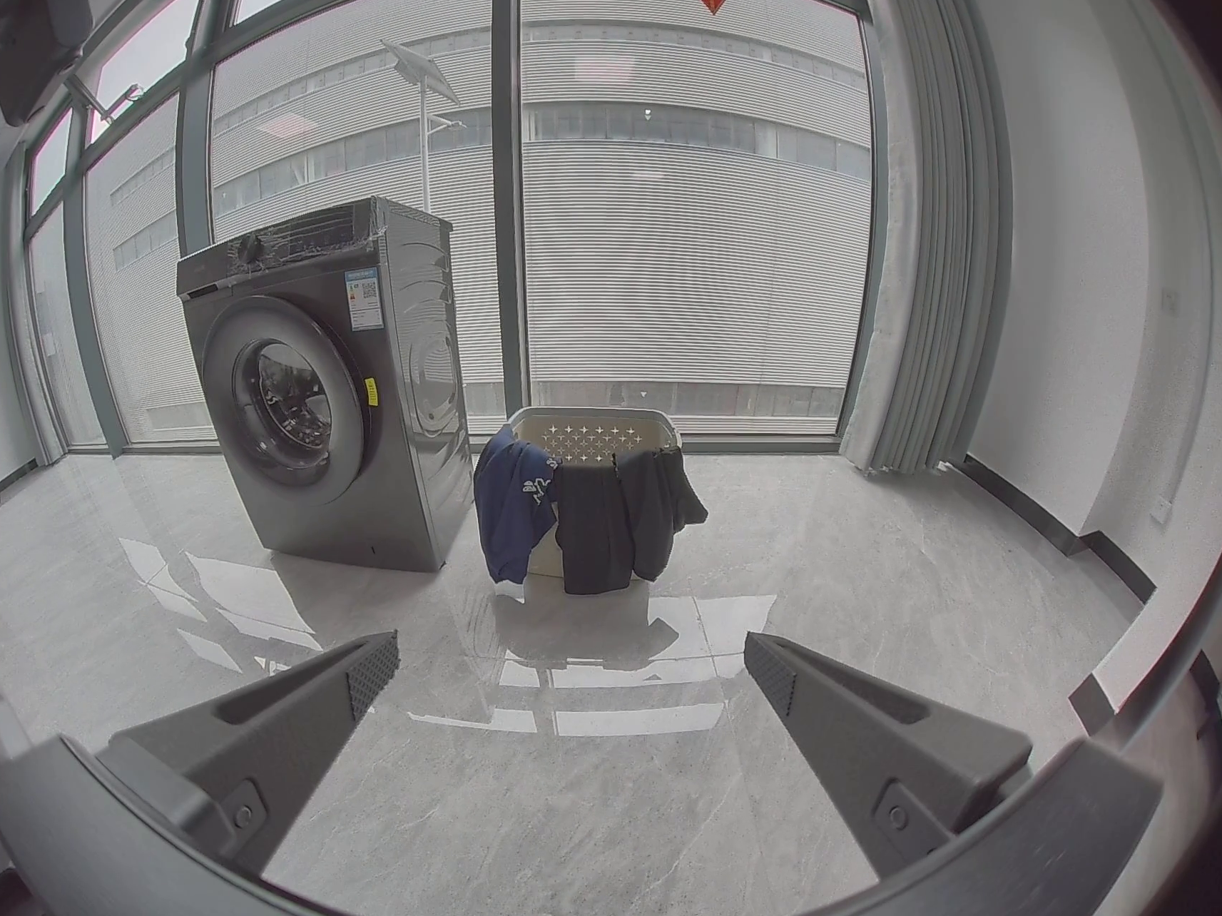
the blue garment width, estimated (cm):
15.7
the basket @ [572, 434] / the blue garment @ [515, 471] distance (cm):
29.5
